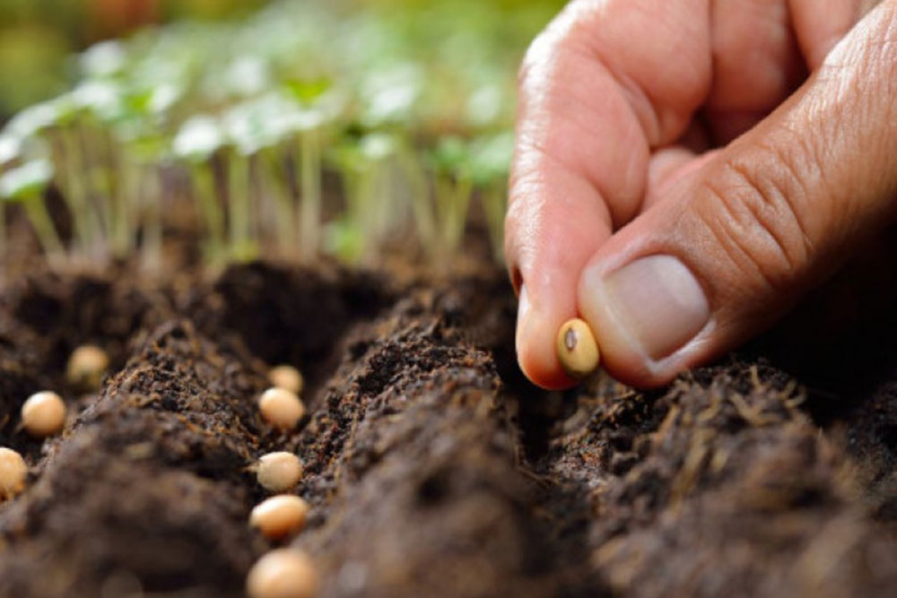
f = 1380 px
What's the z-distance of the point at 148,307 from the camera? -> I'd say 25.4 cm.
What's farther from the viewpoint: the seedling at 311,151 or the yellow seed at 577,349? -> The seedling is further.
Quick one: depth of the thin stem at 310,193? -> Roughly 30.3 cm.
